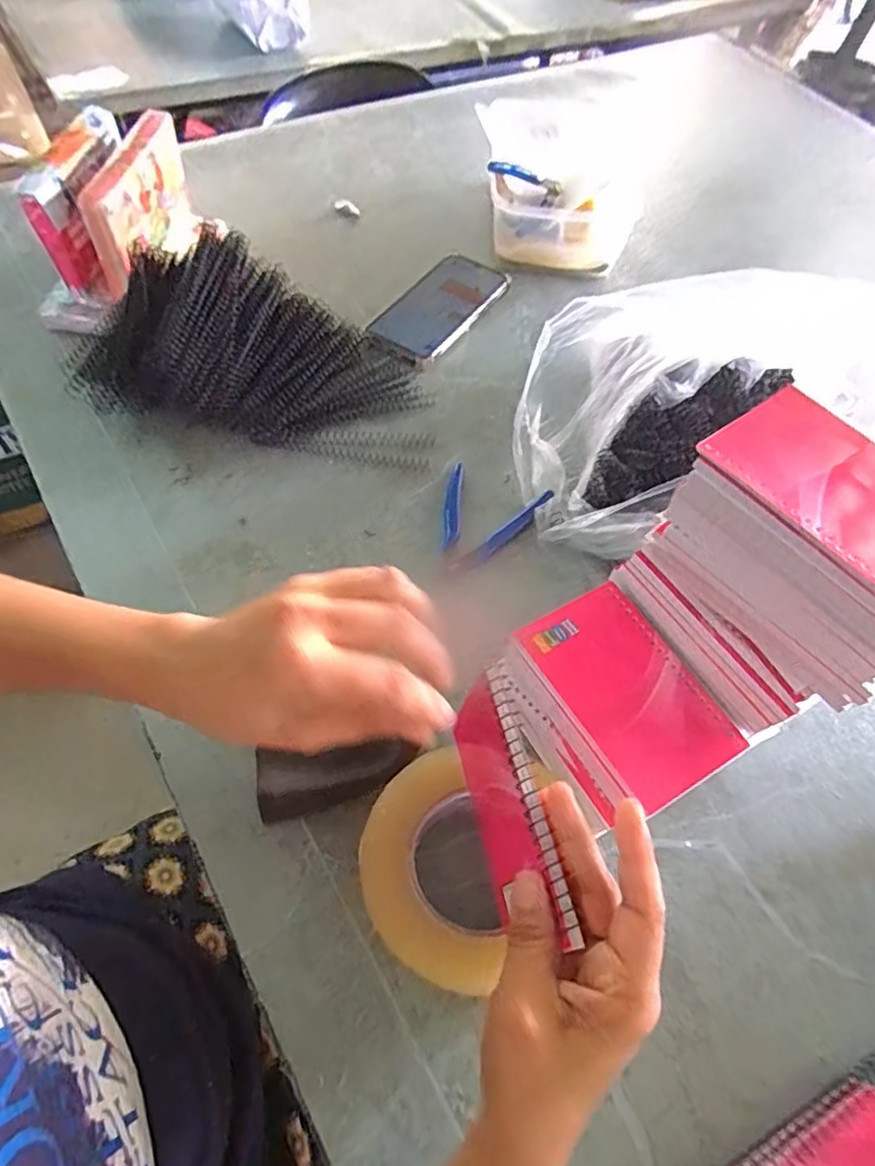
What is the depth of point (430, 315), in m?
0.61
